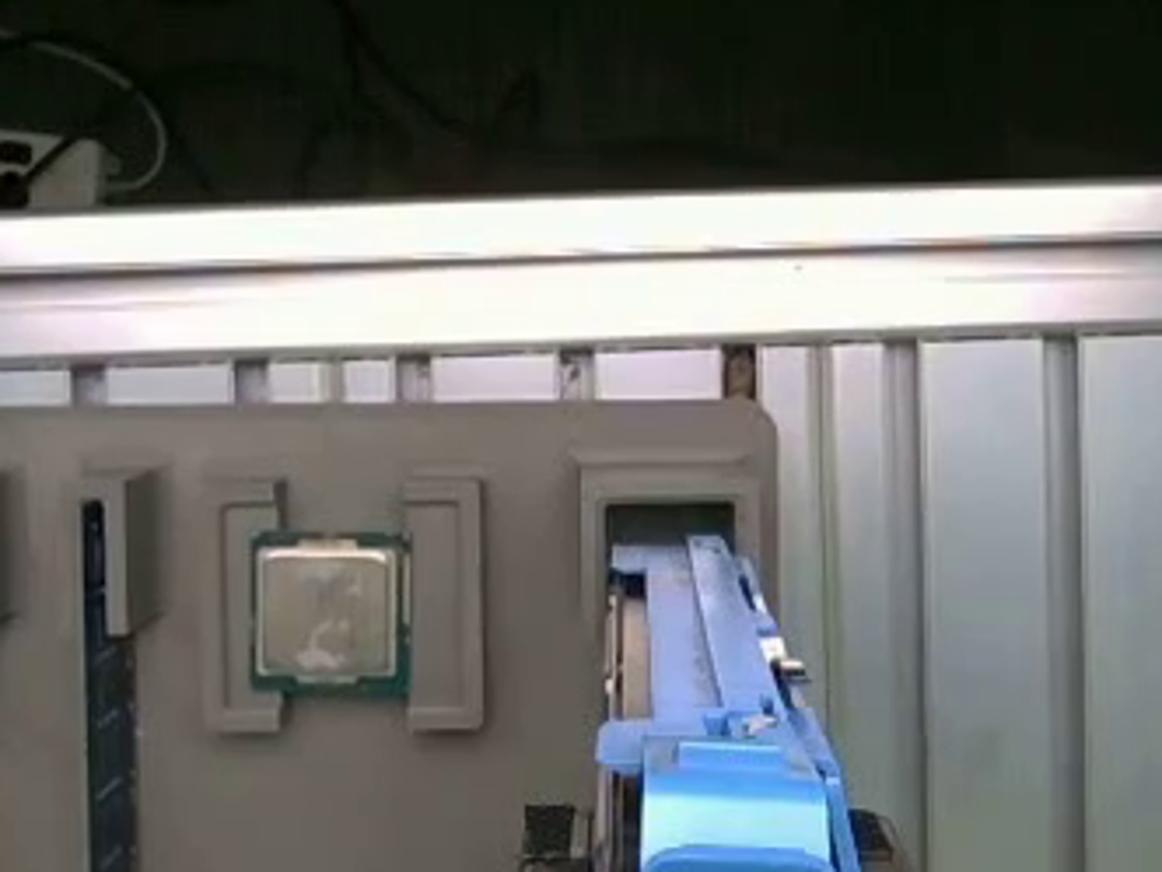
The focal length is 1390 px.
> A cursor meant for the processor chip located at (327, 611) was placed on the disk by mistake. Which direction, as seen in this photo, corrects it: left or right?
Left
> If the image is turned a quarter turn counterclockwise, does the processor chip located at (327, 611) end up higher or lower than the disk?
Lower
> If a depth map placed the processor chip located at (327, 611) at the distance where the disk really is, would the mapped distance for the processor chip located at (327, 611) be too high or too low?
Too low
